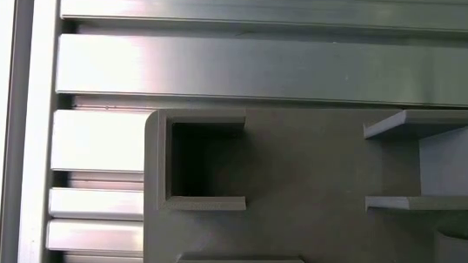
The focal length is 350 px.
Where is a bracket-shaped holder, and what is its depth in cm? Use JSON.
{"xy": [453, 138], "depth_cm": 14.3}
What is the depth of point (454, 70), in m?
0.176
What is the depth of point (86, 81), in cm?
17.5
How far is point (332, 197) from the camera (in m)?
0.166
